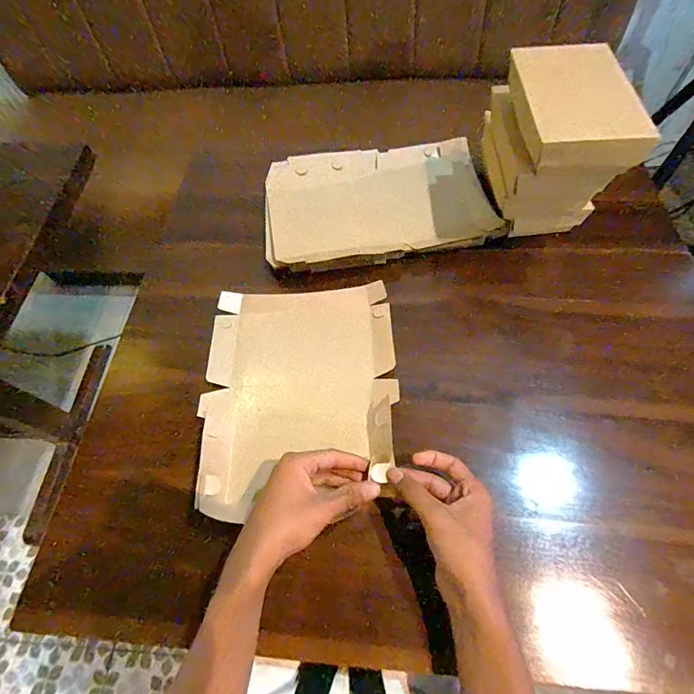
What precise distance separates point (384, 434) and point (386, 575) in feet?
0.44

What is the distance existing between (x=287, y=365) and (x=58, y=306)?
18.22 inches

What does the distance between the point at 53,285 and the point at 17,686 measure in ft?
3.38

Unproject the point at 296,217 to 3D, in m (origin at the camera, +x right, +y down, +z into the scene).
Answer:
(-0.077, -0.200, 0.628)

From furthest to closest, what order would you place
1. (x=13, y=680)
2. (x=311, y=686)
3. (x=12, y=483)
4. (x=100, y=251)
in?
1. (x=12, y=483)
2. (x=13, y=680)
3. (x=100, y=251)
4. (x=311, y=686)

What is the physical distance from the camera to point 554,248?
23.94 inches

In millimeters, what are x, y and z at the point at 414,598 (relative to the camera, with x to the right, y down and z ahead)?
(65, 241, 390)

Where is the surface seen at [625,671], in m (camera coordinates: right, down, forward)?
(0.273, 0.318, 0.399)

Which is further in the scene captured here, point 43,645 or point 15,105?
point 43,645

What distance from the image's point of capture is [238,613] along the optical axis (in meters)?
0.31

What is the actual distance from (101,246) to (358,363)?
470mm

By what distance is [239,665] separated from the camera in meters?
0.31

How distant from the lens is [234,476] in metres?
0.46

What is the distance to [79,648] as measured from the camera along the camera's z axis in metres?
1.01

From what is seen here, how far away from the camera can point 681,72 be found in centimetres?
128.9

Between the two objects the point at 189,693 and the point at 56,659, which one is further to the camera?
the point at 56,659

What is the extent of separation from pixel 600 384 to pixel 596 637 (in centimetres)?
27.2

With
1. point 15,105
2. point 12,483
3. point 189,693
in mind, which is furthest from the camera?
point 12,483

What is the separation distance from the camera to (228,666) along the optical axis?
30.4 centimetres

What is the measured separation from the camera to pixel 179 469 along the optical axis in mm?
565

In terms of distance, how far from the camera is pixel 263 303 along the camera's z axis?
57.2cm

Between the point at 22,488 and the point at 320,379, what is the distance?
1.24m

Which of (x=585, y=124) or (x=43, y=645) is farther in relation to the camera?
(x=43, y=645)
